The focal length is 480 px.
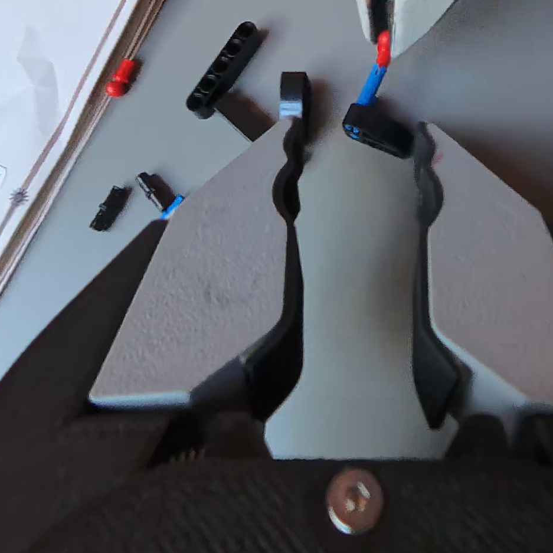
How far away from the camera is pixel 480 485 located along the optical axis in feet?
0.178

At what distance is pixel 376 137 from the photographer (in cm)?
14.6

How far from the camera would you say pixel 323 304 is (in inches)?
6.29

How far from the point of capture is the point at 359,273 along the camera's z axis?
0.157 m

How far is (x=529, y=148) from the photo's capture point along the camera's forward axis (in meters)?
0.143
